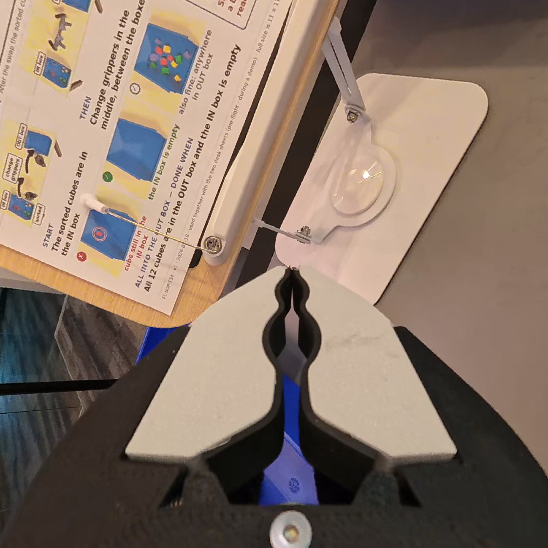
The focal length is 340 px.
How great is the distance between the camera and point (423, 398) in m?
0.070

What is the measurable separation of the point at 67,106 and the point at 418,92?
0.965 feet

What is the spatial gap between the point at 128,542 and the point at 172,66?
24.5cm

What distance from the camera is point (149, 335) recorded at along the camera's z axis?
1.400ft

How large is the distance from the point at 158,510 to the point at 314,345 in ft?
0.164

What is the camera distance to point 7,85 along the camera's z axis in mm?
231

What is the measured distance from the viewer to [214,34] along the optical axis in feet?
0.721

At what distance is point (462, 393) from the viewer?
7.1 cm

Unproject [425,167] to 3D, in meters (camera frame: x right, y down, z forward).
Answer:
(0.140, -0.095, 0.310)

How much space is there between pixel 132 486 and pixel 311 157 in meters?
0.412

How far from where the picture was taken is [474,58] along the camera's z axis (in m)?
0.302

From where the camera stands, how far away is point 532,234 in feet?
0.796

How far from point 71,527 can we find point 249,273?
41.6 cm

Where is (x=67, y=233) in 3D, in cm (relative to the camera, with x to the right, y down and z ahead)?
(-13.8, -2.5, 24.2)

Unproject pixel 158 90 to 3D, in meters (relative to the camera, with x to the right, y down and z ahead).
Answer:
(-0.070, -0.112, 0.226)

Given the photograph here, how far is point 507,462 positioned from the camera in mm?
57

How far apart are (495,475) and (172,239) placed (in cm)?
19.9

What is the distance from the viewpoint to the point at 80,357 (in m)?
3.277
